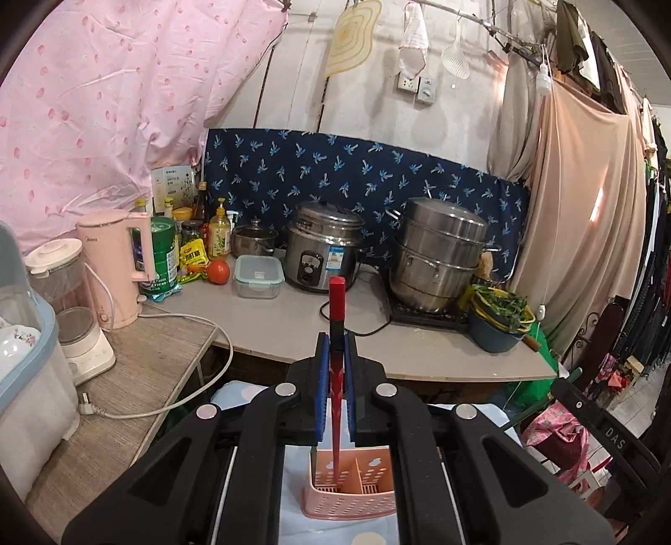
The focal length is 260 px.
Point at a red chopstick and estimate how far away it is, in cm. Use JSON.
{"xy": [336, 306], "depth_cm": 11.0}
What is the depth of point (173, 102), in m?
0.58
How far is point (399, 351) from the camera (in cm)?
62.8
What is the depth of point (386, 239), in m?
1.07
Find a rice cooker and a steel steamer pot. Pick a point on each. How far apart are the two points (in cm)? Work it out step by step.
Rice cooker: at (323, 247), depth ≈ 75.4 cm
Steel steamer pot: at (440, 256), depth ≈ 67.3 cm
Gap across the image ≈ 32.8 cm
Depth gap = 75.4 − 67.3 = 8.1 cm
Straight-line distance = √(gap across the image² + depth gap²) = √(32.8² + 8.1²) = 33.8 cm
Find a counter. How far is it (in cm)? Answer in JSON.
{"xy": [294, 327], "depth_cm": 64.1}
